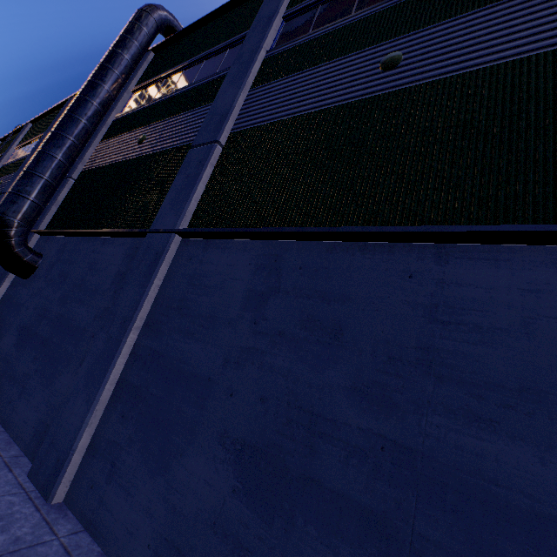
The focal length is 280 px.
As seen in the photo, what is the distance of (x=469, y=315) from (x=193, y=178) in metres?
5.86

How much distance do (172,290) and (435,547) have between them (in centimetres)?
499

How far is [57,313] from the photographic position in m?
7.21

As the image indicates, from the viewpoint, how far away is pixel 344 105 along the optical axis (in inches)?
207

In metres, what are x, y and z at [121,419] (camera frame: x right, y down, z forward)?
(-2.61, 2.35, 4.63)

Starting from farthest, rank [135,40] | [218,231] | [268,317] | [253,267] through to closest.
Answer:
[135,40] → [218,231] → [253,267] → [268,317]

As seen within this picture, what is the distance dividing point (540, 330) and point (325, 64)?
6434mm

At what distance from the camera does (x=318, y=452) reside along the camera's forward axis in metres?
3.06

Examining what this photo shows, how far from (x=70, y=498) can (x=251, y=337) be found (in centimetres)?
395

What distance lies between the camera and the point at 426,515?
8.09ft

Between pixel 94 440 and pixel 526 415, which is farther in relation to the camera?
pixel 94 440

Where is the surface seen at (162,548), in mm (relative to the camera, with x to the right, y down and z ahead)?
(-1433, 3334, 3436)

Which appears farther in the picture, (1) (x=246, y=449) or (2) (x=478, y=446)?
(1) (x=246, y=449)

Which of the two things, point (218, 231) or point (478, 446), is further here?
point (218, 231)

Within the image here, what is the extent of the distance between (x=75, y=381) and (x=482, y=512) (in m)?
6.32

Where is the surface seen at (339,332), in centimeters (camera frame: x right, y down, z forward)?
(77, 67, 351)

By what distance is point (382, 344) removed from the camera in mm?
3217

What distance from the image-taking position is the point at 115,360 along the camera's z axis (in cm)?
504

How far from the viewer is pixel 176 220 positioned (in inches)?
235

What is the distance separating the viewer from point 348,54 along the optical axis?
5.88 meters

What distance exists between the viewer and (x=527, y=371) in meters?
2.54

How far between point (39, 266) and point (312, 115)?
960 cm

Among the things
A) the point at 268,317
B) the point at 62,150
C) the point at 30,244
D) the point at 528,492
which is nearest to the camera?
the point at 528,492
